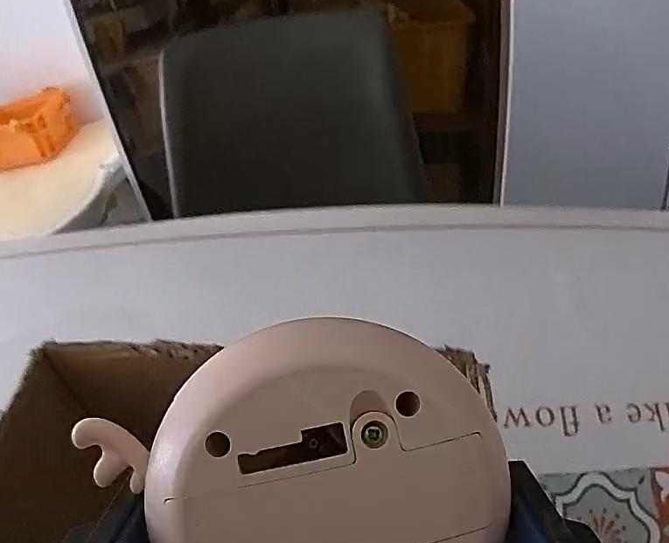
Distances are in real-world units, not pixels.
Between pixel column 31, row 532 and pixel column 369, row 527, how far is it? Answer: Approximately 0.242 meters.
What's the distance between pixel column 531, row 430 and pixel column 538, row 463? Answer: Estimated: 0.027 meters.
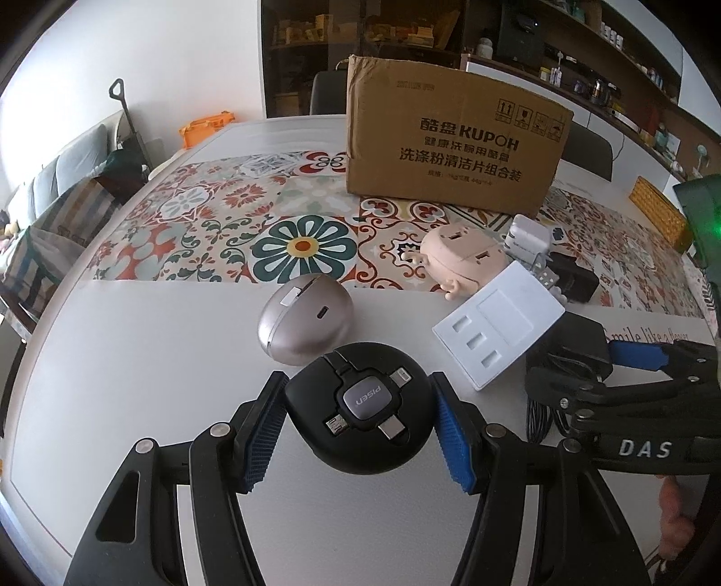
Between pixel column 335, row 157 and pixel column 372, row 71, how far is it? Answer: Approximately 0.194 meters.
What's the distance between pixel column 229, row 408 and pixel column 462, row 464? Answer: Estimated: 0.127 meters.
